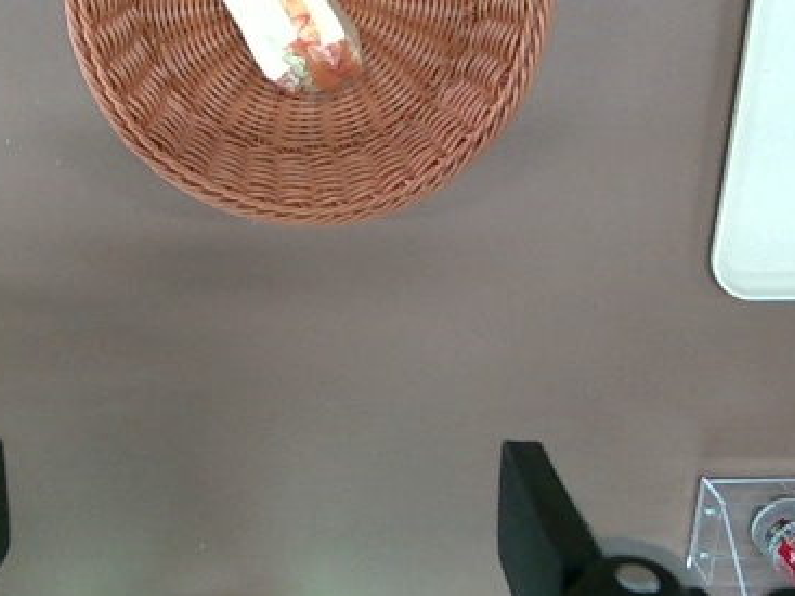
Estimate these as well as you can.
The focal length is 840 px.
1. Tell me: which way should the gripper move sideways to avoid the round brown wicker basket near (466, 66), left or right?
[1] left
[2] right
[1]
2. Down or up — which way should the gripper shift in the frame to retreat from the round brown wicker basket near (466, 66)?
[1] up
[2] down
[2]
